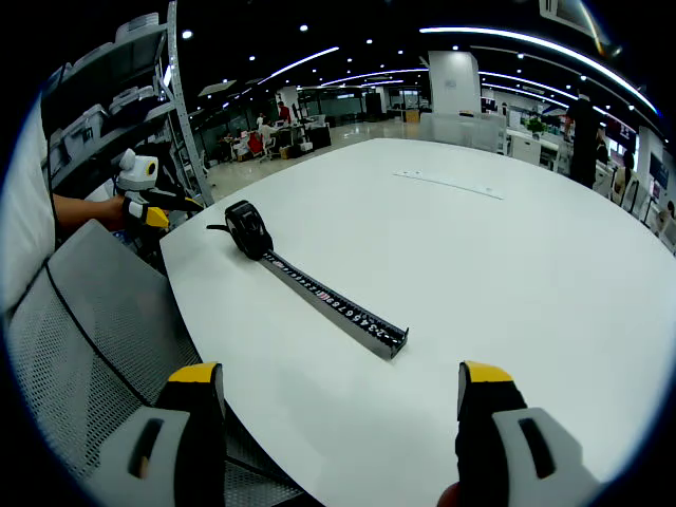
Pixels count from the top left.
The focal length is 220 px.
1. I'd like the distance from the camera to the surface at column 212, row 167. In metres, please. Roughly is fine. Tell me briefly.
Around 5.2 m.
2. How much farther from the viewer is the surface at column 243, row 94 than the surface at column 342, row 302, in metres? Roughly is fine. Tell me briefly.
4.3 m.
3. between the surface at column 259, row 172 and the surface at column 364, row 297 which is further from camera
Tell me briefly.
It would be the surface at column 259, row 172.
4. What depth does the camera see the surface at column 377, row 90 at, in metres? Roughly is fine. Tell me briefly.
Approximately 5.2 m.
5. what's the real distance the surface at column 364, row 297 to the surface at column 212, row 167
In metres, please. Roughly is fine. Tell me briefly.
Around 6.7 m.
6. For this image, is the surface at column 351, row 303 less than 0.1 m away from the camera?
no
